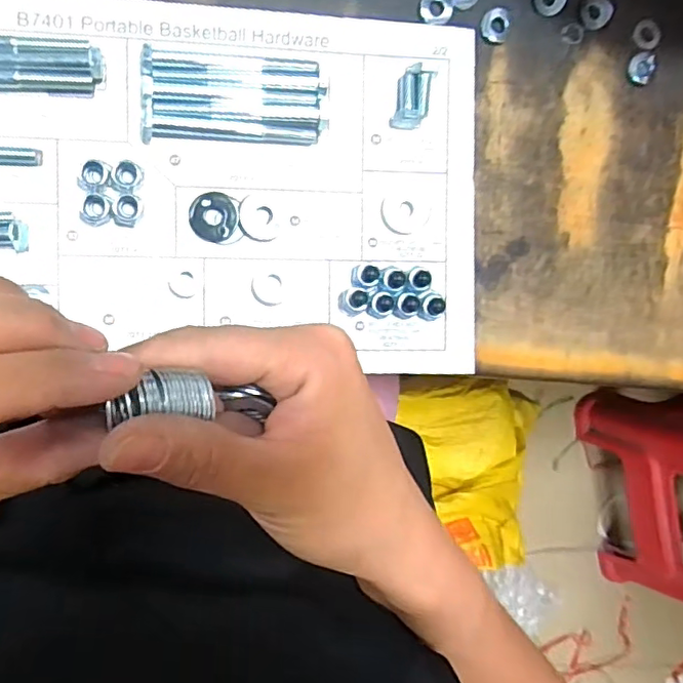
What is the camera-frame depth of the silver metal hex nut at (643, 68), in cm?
39.9
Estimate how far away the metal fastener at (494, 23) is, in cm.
38.3
